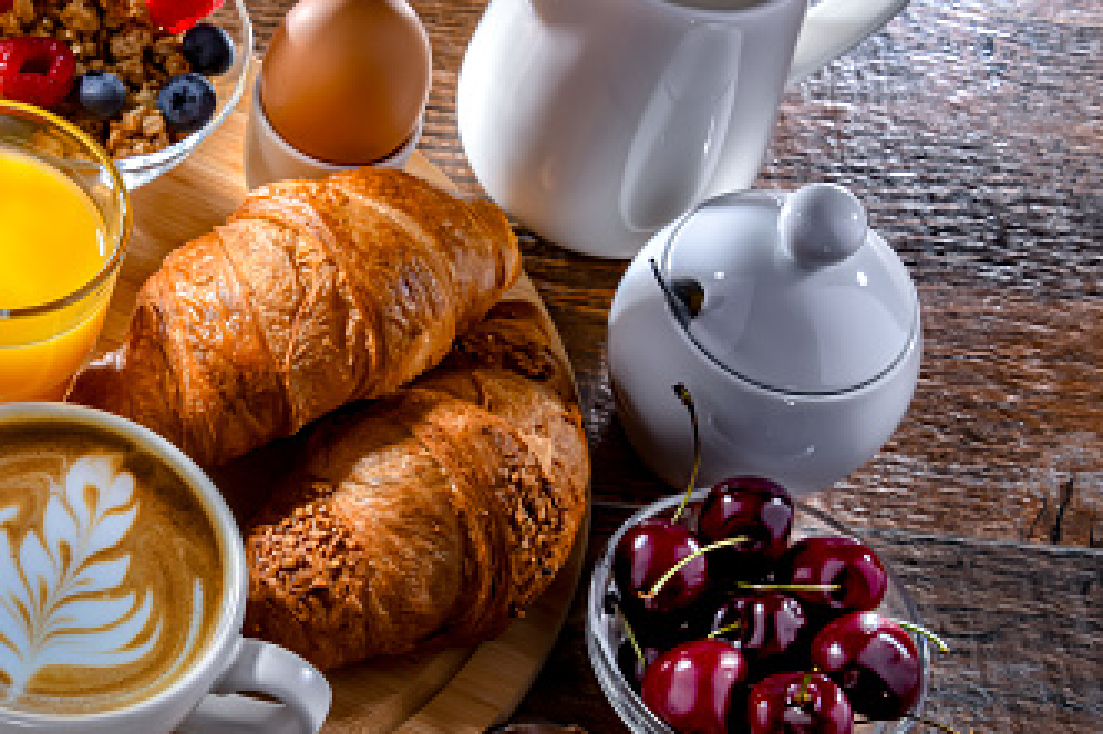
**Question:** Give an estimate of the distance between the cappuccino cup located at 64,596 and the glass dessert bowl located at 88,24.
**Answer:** 7.5 inches

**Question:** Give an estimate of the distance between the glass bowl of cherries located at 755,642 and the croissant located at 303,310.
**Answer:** 5.6 inches

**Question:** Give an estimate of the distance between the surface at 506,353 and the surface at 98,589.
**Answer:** 6.0 inches

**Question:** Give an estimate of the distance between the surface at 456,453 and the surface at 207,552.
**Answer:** 3.1 inches

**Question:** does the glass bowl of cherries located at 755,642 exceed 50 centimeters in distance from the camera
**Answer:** Yes

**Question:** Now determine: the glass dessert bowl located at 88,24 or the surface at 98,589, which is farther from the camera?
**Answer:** The glass dessert bowl located at 88,24

